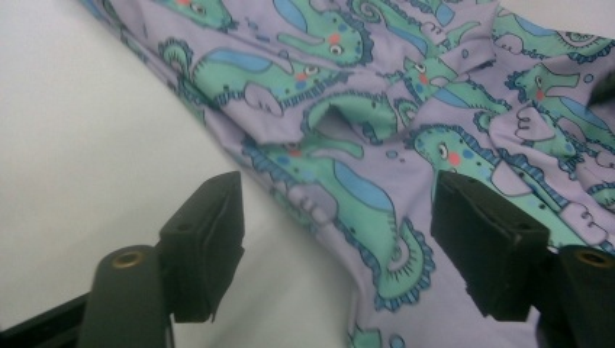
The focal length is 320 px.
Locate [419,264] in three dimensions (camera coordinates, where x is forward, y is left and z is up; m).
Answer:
(0.137, -0.050, -0.040)

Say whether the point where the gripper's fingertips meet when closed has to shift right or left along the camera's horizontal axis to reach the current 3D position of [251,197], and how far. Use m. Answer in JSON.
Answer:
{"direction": "left", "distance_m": 0.035}

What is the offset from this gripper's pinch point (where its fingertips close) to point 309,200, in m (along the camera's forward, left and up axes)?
(0.018, 0.009, -0.005)

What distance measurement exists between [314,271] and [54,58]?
171mm

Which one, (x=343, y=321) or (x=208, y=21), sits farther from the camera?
(x=208, y=21)

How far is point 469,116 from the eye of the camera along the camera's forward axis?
0.195 meters

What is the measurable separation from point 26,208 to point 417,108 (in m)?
0.188

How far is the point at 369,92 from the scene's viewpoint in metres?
0.165

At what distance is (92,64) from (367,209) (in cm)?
16.1

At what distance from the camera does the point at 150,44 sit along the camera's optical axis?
16.7 centimetres

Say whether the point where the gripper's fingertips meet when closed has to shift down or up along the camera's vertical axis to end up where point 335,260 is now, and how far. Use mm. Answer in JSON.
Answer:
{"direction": "down", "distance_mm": 31}

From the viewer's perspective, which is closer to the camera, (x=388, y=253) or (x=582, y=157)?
(x=388, y=253)

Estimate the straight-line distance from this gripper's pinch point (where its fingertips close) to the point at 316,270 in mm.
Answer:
39

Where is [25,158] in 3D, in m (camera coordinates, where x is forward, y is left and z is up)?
(0.131, 0.119, 0.006)

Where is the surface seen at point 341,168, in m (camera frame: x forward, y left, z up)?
(0.151, -0.017, 0.002)

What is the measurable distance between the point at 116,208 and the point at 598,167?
26.6cm

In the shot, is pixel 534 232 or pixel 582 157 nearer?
pixel 534 232

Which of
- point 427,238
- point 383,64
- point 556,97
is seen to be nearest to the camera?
point 427,238

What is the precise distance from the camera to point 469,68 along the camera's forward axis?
0.732 ft

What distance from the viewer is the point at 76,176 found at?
13.2cm

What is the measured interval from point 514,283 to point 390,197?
75 mm

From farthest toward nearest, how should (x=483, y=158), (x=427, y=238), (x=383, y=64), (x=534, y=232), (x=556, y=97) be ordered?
(x=556, y=97) → (x=383, y=64) → (x=483, y=158) → (x=427, y=238) → (x=534, y=232)

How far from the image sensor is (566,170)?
0.161m

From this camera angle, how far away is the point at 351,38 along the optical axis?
20.5 cm

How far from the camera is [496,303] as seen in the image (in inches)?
2.90

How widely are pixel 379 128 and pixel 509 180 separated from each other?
0.076 meters

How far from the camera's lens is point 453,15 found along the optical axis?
0.802 feet
